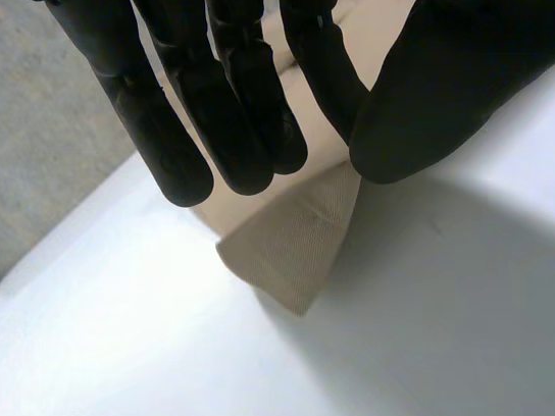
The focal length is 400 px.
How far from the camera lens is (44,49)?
0.515 metres

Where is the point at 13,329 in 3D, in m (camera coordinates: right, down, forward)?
(-0.244, 0.113, 0.381)

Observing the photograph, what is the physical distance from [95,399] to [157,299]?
0.191ft

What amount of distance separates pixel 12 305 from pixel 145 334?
0.307 metres

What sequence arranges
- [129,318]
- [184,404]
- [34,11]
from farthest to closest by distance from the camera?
1. [34,11]
2. [129,318]
3. [184,404]

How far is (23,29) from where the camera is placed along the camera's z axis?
1.642 feet

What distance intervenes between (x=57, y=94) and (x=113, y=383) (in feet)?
1.503

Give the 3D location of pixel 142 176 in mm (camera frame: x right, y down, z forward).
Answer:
(-152, -35, 457)

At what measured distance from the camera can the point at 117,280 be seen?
0.296m

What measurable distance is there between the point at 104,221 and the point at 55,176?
20.4 centimetres

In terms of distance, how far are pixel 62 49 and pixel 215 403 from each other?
1.727 ft

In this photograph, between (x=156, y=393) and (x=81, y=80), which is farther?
(x=81, y=80)

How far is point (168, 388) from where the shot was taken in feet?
0.592

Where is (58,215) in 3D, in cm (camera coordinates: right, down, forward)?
(-31.9, 1.1, 59.3)

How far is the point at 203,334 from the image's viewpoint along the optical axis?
7.52 inches

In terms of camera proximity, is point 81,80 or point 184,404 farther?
point 81,80

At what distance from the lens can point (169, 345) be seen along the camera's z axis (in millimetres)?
202

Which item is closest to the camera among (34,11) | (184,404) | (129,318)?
(184,404)

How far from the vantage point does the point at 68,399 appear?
0.229 m

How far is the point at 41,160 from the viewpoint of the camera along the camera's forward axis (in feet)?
1.837

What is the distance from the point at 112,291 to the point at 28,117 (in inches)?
14.68

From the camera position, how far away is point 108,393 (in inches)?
8.17

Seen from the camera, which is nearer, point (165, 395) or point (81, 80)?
point (165, 395)
